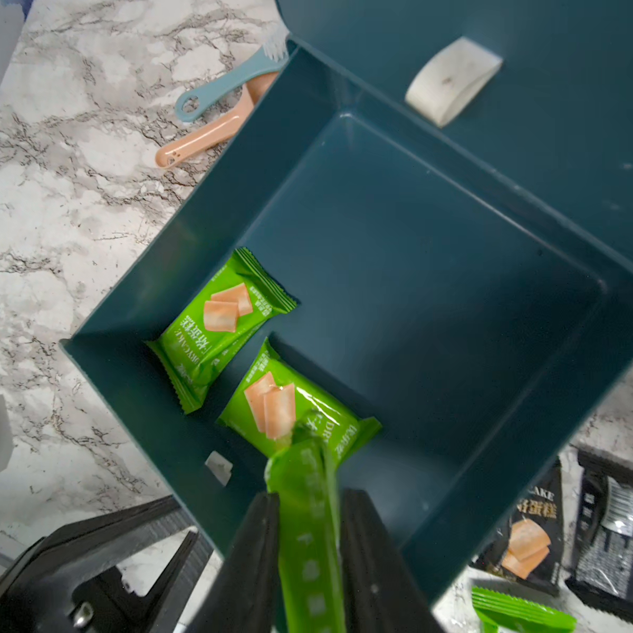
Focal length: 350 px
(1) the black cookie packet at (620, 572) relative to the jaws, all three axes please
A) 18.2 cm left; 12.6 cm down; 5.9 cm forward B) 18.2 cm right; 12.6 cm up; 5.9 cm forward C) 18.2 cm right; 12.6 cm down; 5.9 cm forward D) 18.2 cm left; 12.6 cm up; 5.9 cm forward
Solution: C)
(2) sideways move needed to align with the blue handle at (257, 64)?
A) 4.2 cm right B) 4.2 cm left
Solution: B)
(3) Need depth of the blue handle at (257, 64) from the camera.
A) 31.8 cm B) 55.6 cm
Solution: A)
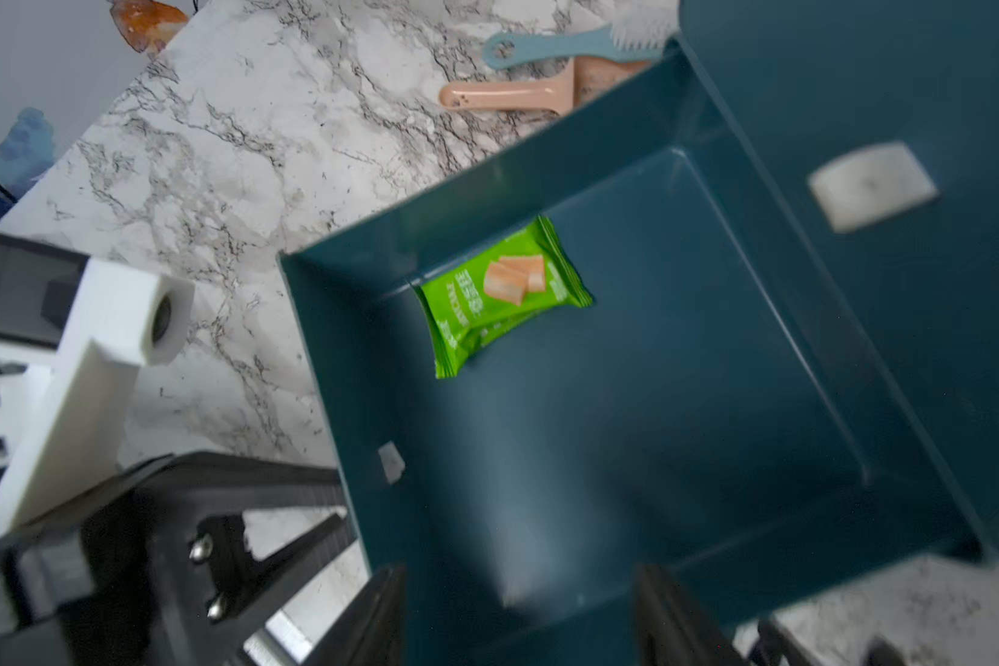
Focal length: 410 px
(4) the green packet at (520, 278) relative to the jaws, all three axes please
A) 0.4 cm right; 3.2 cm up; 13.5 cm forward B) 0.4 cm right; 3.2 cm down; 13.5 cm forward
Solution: A)
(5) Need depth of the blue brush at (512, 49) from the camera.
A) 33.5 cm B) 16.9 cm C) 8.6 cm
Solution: A)
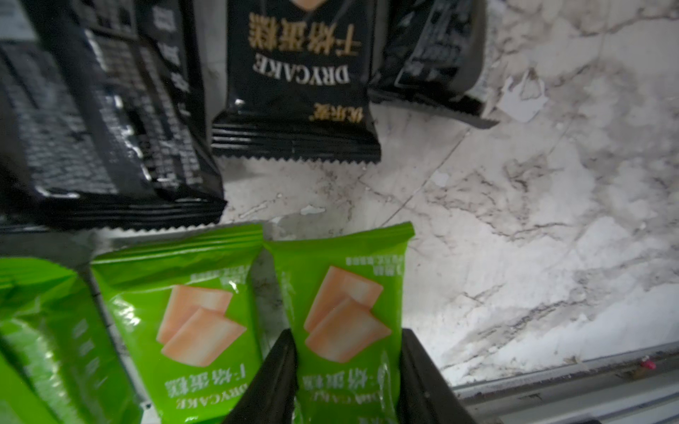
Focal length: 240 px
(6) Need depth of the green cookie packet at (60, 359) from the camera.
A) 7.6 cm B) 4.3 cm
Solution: A)
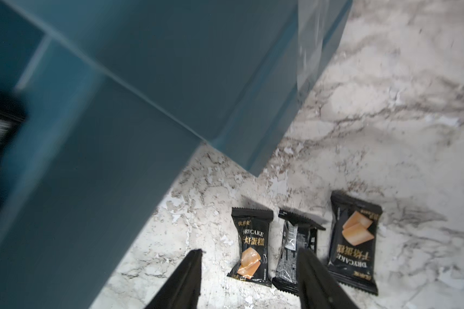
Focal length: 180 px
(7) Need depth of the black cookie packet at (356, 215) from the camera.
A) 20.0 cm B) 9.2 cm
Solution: A)
